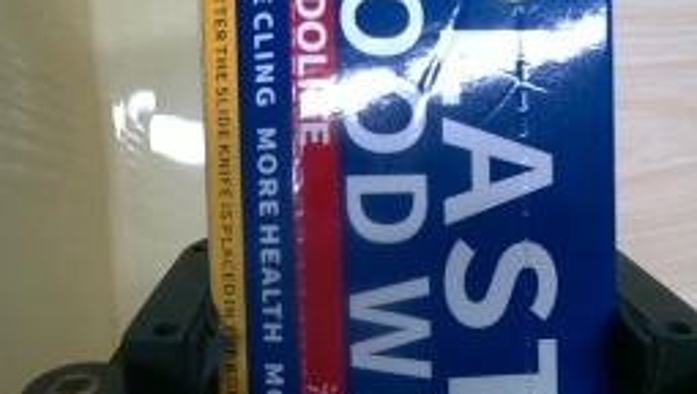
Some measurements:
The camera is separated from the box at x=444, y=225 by eight centimetres.
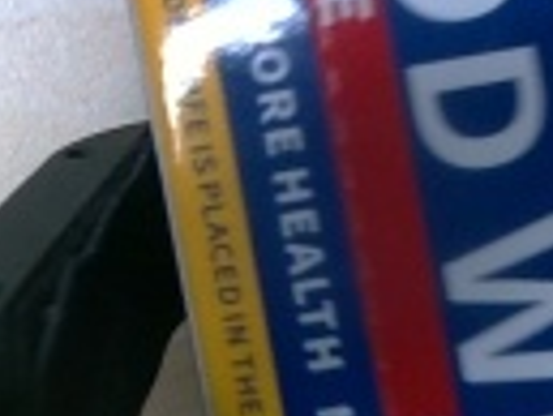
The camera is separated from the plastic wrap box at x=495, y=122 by eight centimetres.
